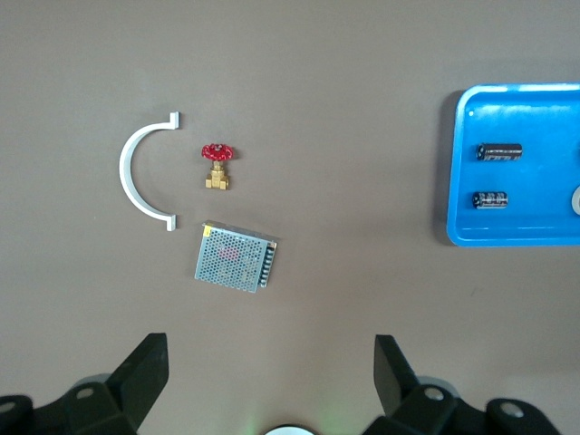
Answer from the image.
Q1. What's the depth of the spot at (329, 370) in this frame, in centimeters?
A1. 69.1

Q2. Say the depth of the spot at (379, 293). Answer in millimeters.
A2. 654

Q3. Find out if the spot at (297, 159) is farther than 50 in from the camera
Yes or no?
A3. No

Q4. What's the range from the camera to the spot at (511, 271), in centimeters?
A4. 64.2

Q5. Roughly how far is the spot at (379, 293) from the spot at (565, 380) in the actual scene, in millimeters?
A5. 423

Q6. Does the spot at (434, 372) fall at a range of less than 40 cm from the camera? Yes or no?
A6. No

